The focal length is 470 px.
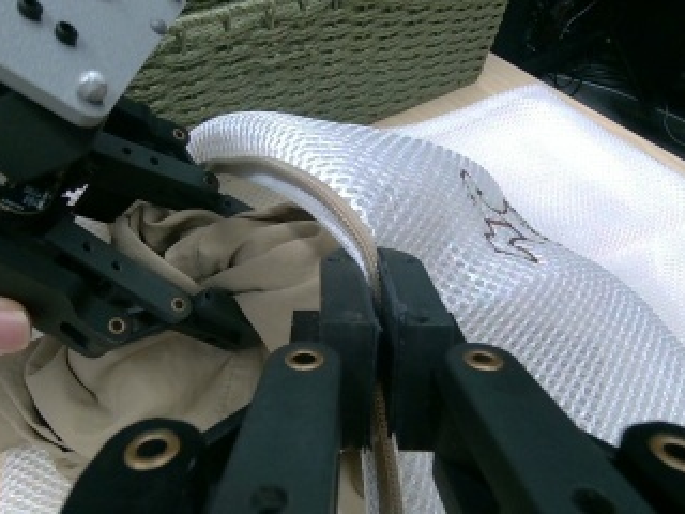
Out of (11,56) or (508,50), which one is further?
(508,50)

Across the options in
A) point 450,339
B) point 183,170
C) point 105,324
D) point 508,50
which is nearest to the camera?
point 450,339

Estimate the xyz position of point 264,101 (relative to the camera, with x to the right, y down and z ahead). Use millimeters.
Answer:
(-51, -101, 300)

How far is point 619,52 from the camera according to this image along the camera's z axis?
4.998 ft

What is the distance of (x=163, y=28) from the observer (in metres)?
0.113

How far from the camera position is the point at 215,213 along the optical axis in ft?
0.578

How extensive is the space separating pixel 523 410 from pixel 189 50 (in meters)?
0.250

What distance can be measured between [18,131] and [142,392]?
111 millimetres

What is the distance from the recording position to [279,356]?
2.88 inches

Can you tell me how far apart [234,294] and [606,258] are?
0.252 metres

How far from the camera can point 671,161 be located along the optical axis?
1.276ft

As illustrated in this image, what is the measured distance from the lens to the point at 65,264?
0.136 m

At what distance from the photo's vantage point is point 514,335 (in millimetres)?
176

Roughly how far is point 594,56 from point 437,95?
148.5 cm

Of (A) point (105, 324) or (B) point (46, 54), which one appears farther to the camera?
(A) point (105, 324)

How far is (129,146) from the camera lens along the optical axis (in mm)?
159

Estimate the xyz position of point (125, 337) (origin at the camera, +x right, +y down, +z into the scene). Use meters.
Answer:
(-0.068, 0.025, 0.143)

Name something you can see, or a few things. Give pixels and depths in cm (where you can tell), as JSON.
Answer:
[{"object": "mesh", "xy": [540, 281]}, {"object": "garment", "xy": [198, 266], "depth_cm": 17.1}]
